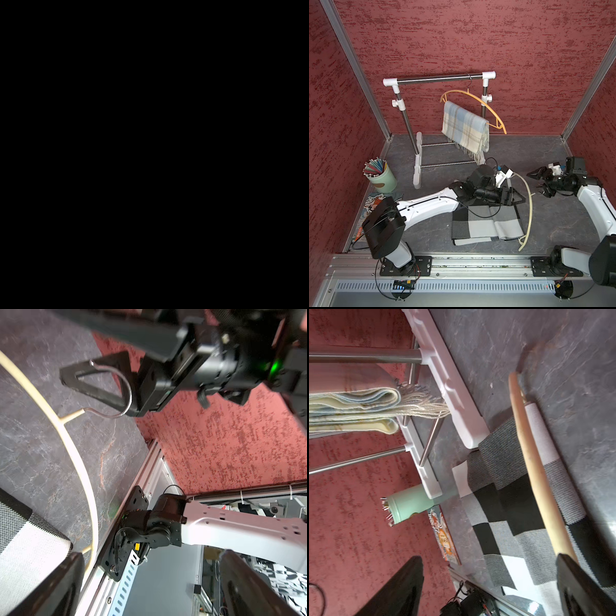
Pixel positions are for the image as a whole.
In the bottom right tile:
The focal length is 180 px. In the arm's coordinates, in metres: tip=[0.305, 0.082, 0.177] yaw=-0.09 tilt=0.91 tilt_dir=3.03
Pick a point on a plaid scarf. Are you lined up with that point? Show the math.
Plaid scarf: at (318, 405)
Going straight down, the gripper lands at: (545, 523)
Offset right in the image ≈ -0.285 m
Offset up in the image ≈ 0.050 m
Image right, in the arm's axes = (cos(yaw), sin(yaw)) = (cos(-0.09), sin(-0.09)) = (0.996, -0.090)
Image up, in the arm's axes = (-sin(yaw), cos(yaw)) = (0.090, 0.996)
Move = offset right * image right + offset up * image up = -0.285 * (0.996, -0.090) + 0.050 * (0.090, 0.996) = (-0.279, 0.075) m
Goal = tip + move = (0.305, 0.082) + (-0.279, 0.075) = (0.026, 0.157) m
Length of the move = sqrt((-0.279)^2 + 0.075^2) = 0.289 m
Lined up (within 0.02 m)? 0.289 >= 0.02, so no
